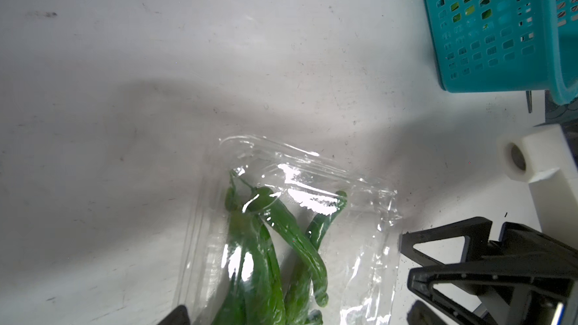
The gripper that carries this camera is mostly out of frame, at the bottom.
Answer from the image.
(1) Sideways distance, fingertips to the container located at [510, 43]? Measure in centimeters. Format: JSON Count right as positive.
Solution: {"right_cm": 19.8}
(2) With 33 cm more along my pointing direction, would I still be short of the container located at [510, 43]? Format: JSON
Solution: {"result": false}
